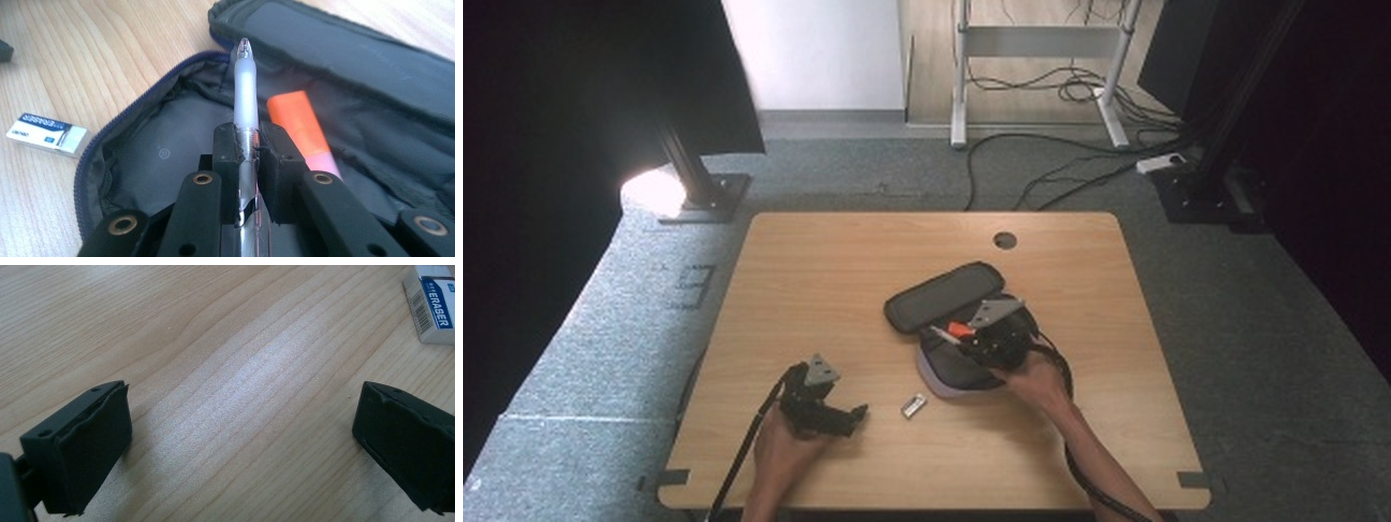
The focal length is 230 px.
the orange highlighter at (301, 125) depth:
129 mm
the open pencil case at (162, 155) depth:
136 mm
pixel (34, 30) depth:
193 mm
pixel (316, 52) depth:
153 mm
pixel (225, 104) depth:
157 mm
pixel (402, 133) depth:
137 mm
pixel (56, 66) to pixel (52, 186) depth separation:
41 mm
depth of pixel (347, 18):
223 mm
